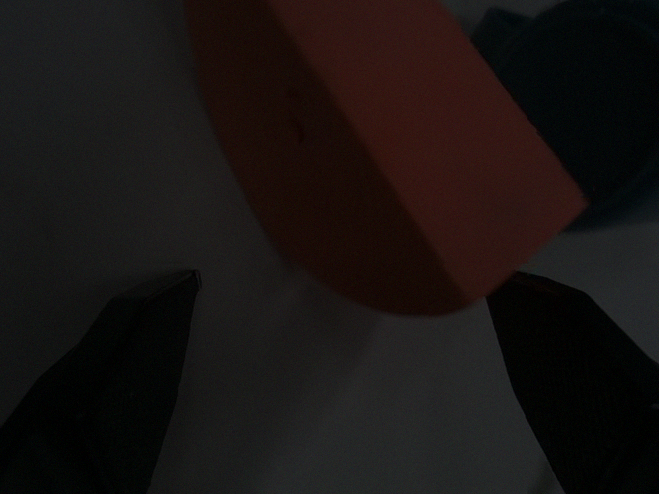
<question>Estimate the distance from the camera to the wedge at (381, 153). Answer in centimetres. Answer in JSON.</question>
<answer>{"value_cm": 6.4}</answer>
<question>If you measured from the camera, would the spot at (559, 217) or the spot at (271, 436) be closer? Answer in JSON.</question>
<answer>{"value": "spot at (559, 217)"}</answer>
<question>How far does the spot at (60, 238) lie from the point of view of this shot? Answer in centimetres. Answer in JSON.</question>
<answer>{"value_cm": 9.5}</answer>
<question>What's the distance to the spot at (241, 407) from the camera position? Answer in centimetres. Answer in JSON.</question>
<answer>{"value_cm": 11.0}</answer>
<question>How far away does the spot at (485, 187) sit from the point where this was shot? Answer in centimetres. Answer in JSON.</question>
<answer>{"value_cm": 7.1}</answer>
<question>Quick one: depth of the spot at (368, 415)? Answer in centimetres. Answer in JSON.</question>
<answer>{"value_cm": 12.6}</answer>
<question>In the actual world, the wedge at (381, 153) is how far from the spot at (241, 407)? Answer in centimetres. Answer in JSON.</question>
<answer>{"value_cm": 8.1}</answer>
